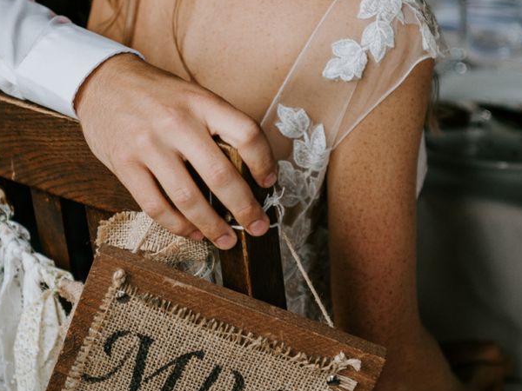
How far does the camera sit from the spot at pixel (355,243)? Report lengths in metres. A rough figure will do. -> It's roughly 1.07 m from the lens.
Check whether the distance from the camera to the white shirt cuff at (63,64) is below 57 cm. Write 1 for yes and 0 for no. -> 0
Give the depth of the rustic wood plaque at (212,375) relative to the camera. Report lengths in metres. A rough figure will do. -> It's roughly 0.90 m from the lens.
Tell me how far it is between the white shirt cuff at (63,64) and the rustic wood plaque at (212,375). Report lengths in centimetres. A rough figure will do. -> Around 28 cm.
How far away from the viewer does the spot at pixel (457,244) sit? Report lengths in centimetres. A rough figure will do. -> About 141 cm from the camera.
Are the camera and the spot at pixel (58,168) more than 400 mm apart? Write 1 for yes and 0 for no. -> 1
